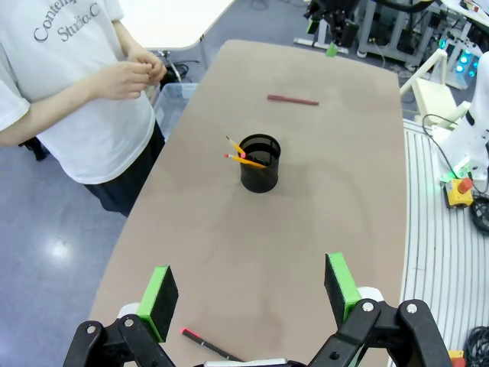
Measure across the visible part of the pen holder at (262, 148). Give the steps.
True size ≈ 12.1 cm
Edges: (260, 134), (260, 192)
Apparent size = 192 − 134 = 58 px
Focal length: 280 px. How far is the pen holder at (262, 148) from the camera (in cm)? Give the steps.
Depth = focal length × true size / apparent size = 280 × 12.1 / 58 = 58.4 cm
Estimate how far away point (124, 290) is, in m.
0.50
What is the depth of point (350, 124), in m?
0.68
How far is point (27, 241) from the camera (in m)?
1.54
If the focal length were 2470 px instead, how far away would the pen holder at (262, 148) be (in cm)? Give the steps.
Depth = focal length × true size / apparent size = 2470 × 12.1 / 58 = 515.3 cm
